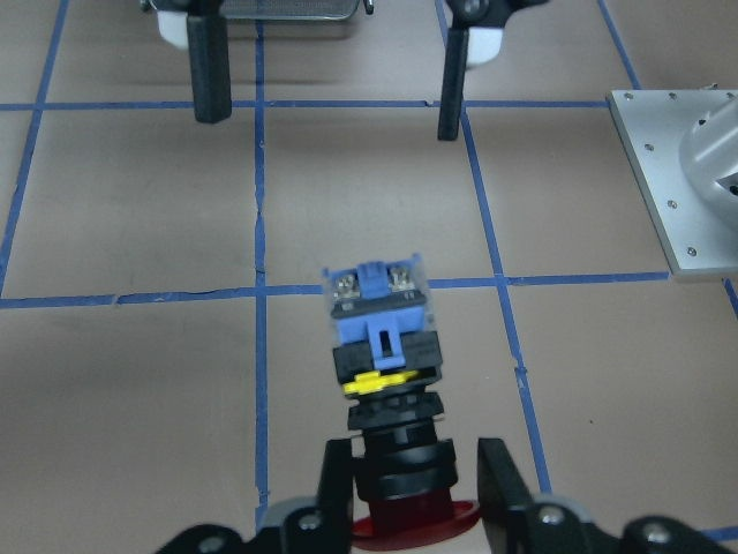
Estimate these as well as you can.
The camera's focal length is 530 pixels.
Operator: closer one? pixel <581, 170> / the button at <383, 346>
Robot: The button at <383, 346>
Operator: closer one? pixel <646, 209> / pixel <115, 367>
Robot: Pixel <115, 367>
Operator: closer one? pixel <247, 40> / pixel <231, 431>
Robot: Pixel <231, 431>
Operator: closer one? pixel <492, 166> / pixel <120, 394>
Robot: Pixel <120, 394>
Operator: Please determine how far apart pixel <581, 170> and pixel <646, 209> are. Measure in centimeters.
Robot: 8.4 centimeters
